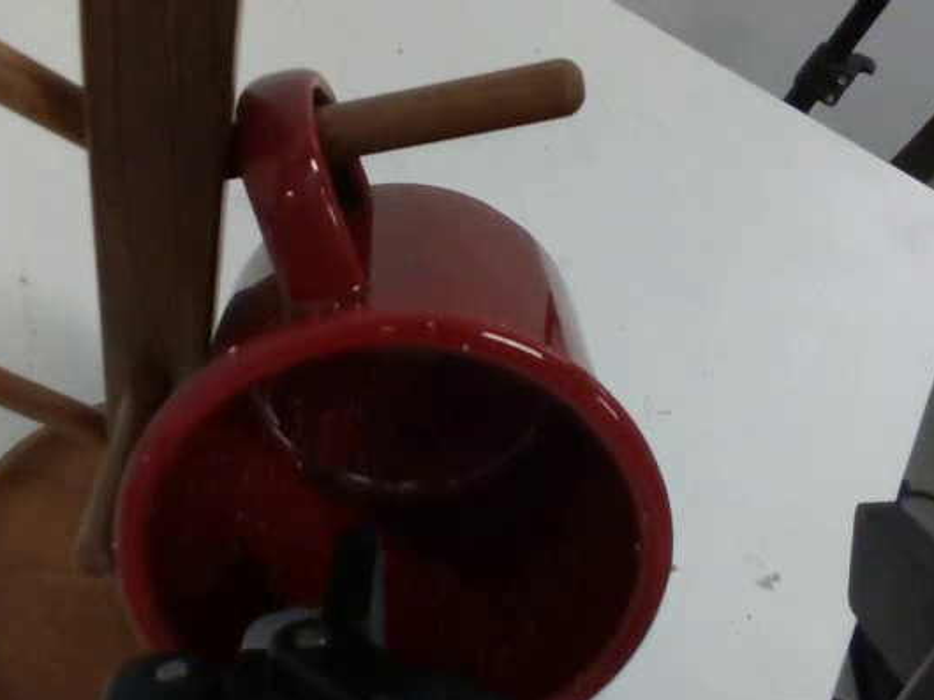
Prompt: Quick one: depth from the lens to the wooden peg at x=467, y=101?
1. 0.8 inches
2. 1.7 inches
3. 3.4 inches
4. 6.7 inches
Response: 4

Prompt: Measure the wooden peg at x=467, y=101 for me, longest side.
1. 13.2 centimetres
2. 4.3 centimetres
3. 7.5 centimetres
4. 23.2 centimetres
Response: 2

